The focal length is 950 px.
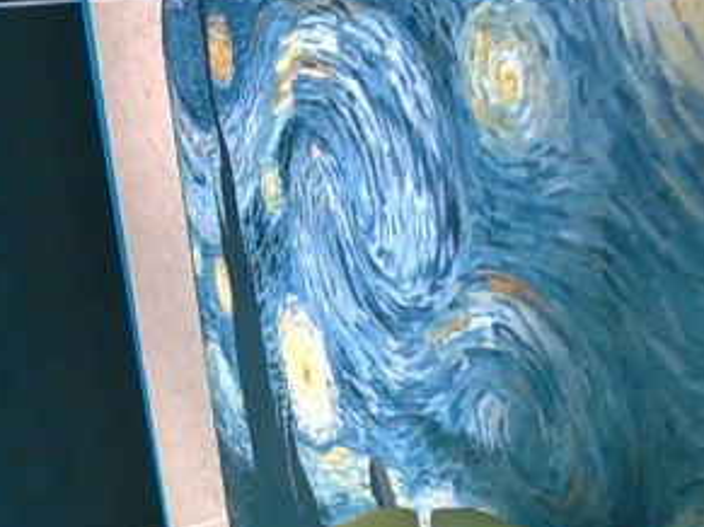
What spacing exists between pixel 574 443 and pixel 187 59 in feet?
0.363

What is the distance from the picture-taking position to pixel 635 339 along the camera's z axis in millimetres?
78

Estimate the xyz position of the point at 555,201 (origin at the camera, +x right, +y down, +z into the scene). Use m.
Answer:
(0.018, -0.006, 0.084)

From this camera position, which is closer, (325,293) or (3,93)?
(325,293)

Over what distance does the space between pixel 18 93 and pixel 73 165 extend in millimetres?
67

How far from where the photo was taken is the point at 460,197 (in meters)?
0.097

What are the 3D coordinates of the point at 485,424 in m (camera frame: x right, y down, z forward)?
(0.014, 0.017, 0.100)

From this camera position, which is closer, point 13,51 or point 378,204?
point 378,204

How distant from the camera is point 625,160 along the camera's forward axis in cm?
7.4

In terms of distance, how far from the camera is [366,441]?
5.07 inches

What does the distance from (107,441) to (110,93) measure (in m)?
0.283

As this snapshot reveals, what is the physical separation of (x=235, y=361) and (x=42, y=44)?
0.614 metres

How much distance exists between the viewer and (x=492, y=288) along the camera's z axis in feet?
0.312

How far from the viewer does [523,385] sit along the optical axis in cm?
9.3

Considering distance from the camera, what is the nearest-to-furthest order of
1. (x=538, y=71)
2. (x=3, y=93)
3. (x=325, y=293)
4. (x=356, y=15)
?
1. (x=538, y=71)
2. (x=356, y=15)
3. (x=325, y=293)
4. (x=3, y=93)

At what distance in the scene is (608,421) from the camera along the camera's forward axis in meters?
0.082

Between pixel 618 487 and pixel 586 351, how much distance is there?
12 millimetres

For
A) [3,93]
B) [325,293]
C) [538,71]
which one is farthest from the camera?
[3,93]

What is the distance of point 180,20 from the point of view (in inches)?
6.68

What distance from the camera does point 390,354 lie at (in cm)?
11.7

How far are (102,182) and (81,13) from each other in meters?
0.131

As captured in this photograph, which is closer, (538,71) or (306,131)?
(538,71)

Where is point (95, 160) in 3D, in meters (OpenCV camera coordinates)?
(-0.198, -0.080, 0.745)
